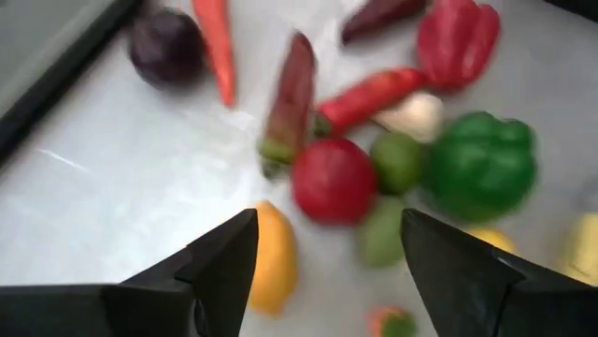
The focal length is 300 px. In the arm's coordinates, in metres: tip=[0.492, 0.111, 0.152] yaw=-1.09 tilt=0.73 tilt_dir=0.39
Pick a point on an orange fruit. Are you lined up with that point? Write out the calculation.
Orange fruit: pixel (265, 257)
Where the gripper would land, going straight down: (299, 262)
Gap right in the picture ~ -0.027 m
Gap up in the picture ~ -0.002 m
Picture right, in the arm's axes = (cos(yaw), sin(yaw)) = (cos(-1.09), sin(-1.09)) = (0.462, -0.887)
Picture up, in the arm's axes = (-sin(yaw), cos(yaw)) = (0.887, 0.462)
Move = gap right * picture right + gap up * picture up = -0.027 * (0.462, -0.887) + (-0.002) * (0.887, 0.462) = (-0.014, 0.023) m
Target = tip + move = (0.492, 0.111) + (-0.014, 0.023) = (0.478, 0.134) m
Length of the move = sqrt((-0.014)**2 + 0.023**2) = 0.027 m
Lined up (within 0.02 m)? 0.027 >= 0.02, so no
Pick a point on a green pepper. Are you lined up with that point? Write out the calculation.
Green pepper: pixel (481, 164)
Where the gripper would land, going straight down: (299, 262)
Gap right in the picture ~ 0.118 m
Gap up in the picture ~ 0.057 m
Picture right, in the arm's axes = (cos(yaw), sin(yaw)) = (cos(-1.09), sin(-1.09)) = (0.462, -0.887)
Picture up, in the arm's axes = (-sin(yaw), cos(yaw)) = (0.887, 0.462)
Move = gap right * picture right + gap up * picture up = 0.118 * (0.462, -0.887) + 0.057 * (0.887, 0.462) = (0.105, -0.078) m
Target = tip + move = (0.492, 0.111) + (0.105, -0.078) = (0.597, 0.033) m
Length of the move = sqrt(0.105**2 + (-0.078)**2) = 0.131 m
Lined up (within 0.02 m)? 0.131 >= 0.02, so no
